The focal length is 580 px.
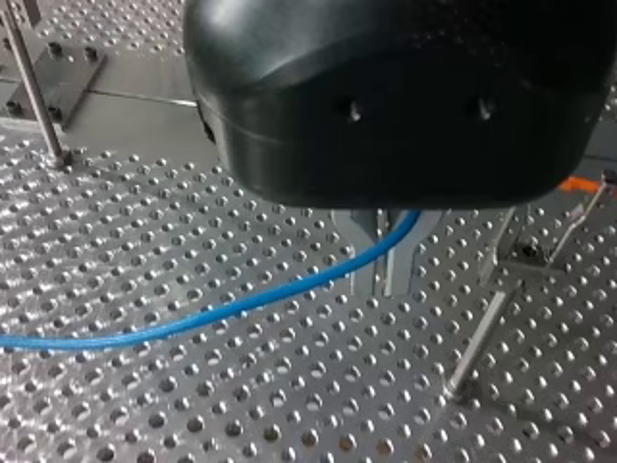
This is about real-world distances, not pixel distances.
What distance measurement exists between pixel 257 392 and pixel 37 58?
1.172 ft

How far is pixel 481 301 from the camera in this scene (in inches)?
14.19

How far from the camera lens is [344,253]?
15.15 inches

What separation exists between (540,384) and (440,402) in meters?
0.062

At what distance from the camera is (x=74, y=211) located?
399 mm

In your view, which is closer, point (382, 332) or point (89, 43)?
point (382, 332)

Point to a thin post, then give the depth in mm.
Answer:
(481,334), 278 mm

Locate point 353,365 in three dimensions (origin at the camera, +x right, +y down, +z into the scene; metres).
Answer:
(0.026, 0.076, 0.330)

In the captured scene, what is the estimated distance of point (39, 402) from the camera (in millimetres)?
312

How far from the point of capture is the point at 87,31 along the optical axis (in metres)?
0.540

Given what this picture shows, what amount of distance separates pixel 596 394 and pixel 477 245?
0.379ft

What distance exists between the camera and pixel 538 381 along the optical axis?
0.331 metres

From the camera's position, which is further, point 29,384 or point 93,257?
point 93,257

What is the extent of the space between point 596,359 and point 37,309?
1.086ft

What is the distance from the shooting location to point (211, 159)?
17.40 inches

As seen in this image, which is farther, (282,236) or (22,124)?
(22,124)

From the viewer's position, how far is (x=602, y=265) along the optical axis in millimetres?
389

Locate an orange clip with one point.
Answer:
(581, 182)

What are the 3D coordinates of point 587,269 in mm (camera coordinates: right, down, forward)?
(187, 25, 386)
